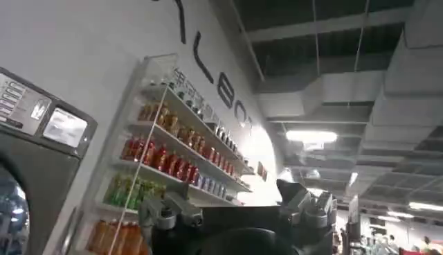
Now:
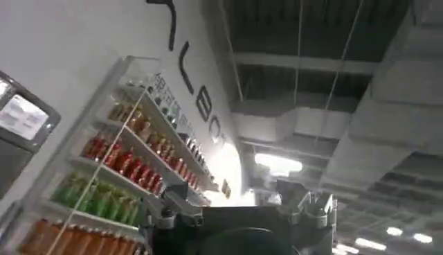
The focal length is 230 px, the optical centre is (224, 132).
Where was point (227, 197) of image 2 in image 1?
[264, 179]
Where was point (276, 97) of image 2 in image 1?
[298, 69]
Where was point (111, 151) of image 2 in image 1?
[147, 150]
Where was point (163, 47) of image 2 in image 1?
[176, 42]
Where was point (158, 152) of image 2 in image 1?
[190, 144]
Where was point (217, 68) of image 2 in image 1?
[232, 52]
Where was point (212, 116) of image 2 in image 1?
[235, 101]
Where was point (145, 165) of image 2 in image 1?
[180, 158]
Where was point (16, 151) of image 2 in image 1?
[67, 159]
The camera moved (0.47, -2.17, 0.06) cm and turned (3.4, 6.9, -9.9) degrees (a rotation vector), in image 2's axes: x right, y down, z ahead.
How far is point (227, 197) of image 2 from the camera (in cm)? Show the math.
In image 1: (264, 179)
Lens distortion: small
Without the rotation = (264, 179) rotated by (-3.4, -6.9, 9.9) degrees = (227, 197)
Shift in x = 227 - 227 = 0 px, too small to triangulate
Estimated depth ≈ 599.3 cm
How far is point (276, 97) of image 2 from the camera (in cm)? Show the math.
In image 1: (298, 69)
Lens distortion: small
Without the rotation = (298, 69) rotated by (-3.4, -6.9, 9.9) degrees = (276, 96)
Shift in y = 96 - 97 = -1 px, too small to triangulate
Estimated depth ≈ 495.4 cm
